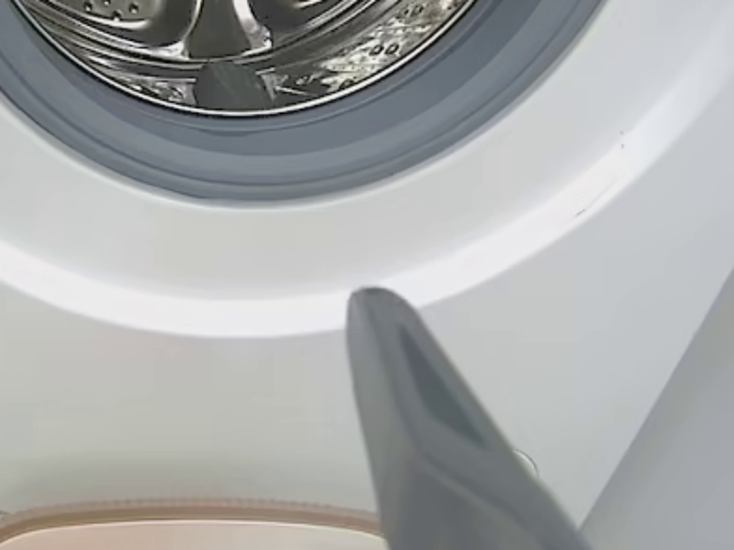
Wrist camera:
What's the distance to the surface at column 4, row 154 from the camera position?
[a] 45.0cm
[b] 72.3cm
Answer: [a] 45.0cm
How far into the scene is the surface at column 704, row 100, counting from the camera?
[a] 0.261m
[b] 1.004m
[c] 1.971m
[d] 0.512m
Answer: [d] 0.512m
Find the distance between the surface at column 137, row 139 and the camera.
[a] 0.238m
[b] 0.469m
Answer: [b] 0.469m
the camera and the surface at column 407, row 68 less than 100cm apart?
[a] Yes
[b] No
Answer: [a] Yes
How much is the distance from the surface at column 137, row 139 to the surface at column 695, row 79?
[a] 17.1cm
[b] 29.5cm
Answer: [b] 29.5cm
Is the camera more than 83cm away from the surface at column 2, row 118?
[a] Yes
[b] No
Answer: [b] No
